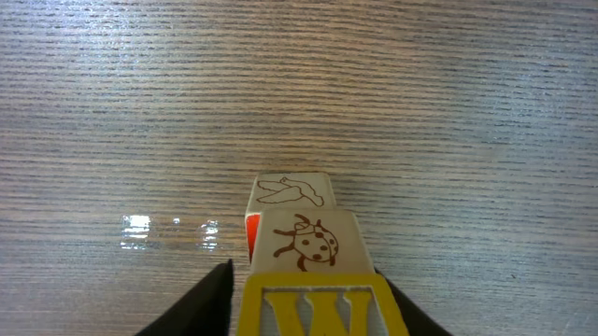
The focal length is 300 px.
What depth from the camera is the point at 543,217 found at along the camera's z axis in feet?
0.435

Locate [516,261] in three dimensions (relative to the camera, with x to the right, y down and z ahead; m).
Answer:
(0.104, 0.045, 0.142)

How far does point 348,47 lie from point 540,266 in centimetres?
13.9

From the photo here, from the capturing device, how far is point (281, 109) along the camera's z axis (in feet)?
0.372

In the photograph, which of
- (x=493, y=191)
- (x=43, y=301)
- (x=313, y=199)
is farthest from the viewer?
(x=43, y=301)

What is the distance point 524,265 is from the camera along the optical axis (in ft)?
0.469

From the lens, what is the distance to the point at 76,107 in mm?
112

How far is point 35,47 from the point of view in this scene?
0.104 metres

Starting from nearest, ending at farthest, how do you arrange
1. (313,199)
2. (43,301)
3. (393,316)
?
(393,316) < (313,199) < (43,301)

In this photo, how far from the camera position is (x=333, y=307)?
0.061 m

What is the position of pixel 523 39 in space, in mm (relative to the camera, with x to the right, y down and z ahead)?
(79, -44, 104)

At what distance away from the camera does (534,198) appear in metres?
0.129

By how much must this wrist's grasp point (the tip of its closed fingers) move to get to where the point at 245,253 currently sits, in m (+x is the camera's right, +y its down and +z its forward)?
(-0.023, 0.005, 0.044)

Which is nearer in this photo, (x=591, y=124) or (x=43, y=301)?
(x=591, y=124)

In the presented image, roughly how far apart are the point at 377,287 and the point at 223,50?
0.291ft

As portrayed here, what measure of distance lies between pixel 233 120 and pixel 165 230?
6.0 centimetres

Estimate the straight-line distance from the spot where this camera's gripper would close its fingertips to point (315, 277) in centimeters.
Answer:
3.2

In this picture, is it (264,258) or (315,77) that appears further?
(315,77)

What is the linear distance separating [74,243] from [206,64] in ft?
0.340

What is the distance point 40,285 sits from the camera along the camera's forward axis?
14.6 centimetres

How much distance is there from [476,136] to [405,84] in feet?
0.120

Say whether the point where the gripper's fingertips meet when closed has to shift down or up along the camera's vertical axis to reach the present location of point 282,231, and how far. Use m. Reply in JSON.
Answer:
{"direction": "up", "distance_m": 0.018}

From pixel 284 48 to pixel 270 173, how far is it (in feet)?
0.157

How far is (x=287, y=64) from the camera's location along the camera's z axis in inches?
4.21

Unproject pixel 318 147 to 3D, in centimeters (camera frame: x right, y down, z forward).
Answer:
(0.9, -0.7, 11.9)

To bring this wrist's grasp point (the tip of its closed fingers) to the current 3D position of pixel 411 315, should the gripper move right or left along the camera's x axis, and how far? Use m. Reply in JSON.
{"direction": "right", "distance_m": 0.024}

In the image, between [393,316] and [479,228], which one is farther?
[479,228]
